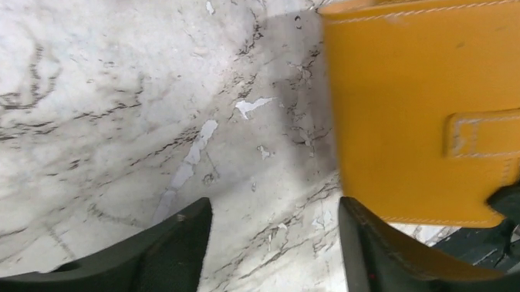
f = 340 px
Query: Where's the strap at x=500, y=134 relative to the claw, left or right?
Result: right
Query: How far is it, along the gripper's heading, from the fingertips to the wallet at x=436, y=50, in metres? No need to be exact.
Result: 0.02
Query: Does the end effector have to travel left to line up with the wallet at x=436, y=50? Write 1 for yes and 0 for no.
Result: 0
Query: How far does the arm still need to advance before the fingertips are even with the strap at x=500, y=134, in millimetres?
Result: 6
